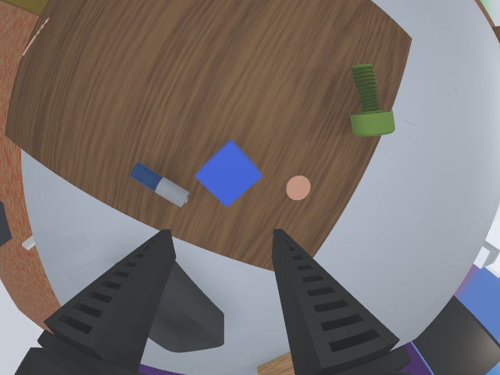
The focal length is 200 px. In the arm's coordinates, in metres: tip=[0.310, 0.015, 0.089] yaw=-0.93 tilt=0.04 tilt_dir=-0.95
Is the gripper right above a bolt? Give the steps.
Bolt: at (369, 106)
Spot straight below the gripper: (226, 194)
Offset right in the picture: about 0.112 m
Offset up in the picture: about 0.078 m
Picture right, in the arm's axes = (cos(yaw), sin(yaw)) = (cos(-0.93), sin(-0.93)) = (0.598, -0.802)
Picture up, in the arm's axes = (-sin(yaw), cos(yaw)) = (0.802, 0.598)
Move = offset right * picture right + offset up * picture up = 0.112 * (0.598, -0.802) + 0.078 * (0.802, 0.598) = (0.130, -0.043) m
Goal = tip + move = (0.310, 0.015) + (0.130, -0.043) = (0.440, -0.028) m
Distance to move = sqrt(0.130^2 + (-0.043)^2) = 0.137 m
Lined up (within 0.02 m)? 0.137 >= 0.02, so no
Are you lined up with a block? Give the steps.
Block: at (228, 173)
Spot straight below the gripper: (226, 194)
Offset right in the picture: about 0.004 m
Offset up in the picture: about 0.027 m
Picture right, in the arm's axes = (cos(yaw), sin(yaw)) = (cos(-0.93), sin(-0.93)) = (0.598, -0.802)
Picture up, in the arm's axes = (-sin(yaw), cos(yaw)) = (0.802, 0.598)
Move = offset right * picture right + offset up * picture up = 0.004 * (0.598, -0.802) + 0.027 * (0.802, 0.598) = (0.024, 0.013) m
Goal = tip + move = (0.310, 0.015) + (0.024, 0.013) = (0.334, 0.028) m
Distance to move = sqrt(0.024^2 + 0.013^2) = 0.027 m
Lined up (within 0.02 m)? 0.027 >= 0.02, so no
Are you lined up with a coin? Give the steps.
Coin: at (298, 187)
Spot straight below the gripper: (226, 194)
Offset right in the picture: about 0.061 m
Offset up in the picture: about 0.005 m
Picture right, in the arm's axes = (cos(yaw), sin(yaw)) = (cos(-0.93), sin(-0.93)) = (0.598, -0.802)
Picture up, in the arm's axes = (-sin(yaw), cos(yaw)) = (0.802, 0.598)
Move = offset right * picture right + offset up * picture up = 0.061 * (0.598, -0.802) + 0.005 * (0.802, 0.598) = (0.040, -0.046) m
Goal = tip + move = (0.310, 0.015) + (0.040, -0.046) = (0.350, -0.031) m
Distance to move = sqrt(0.040^2 + (-0.046)^2) = 0.061 m
Lined up (within 0.02 m)? 0.061 >= 0.02, so no
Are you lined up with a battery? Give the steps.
Battery: at (159, 184)
Spot straight below the gripper: (226, 194)
Offset right in the picture: about -0.051 m
Offset up in the picture: about 0.014 m
Picture right, in the arm's axes = (cos(yaw), sin(yaw)) = (cos(-0.93), sin(-0.93)) = (0.598, -0.802)
Picture up, in the arm's axes = (-sin(yaw), cos(yaw)) = (0.802, 0.598)
Move = offset right * picture right + offset up * picture up = -0.051 * (0.598, -0.802) + 0.014 * (0.802, 0.598) = (-0.019, 0.049) m
Goal = tip + move = (0.310, 0.015) + (-0.019, 0.049) = (0.291, 0.064) m
Distance to move = sqrt((-0.019)^2 + 0.049^2) = 0.053 m
Lined up (within 0.02 m)? 0.053 >= 0.02, so no
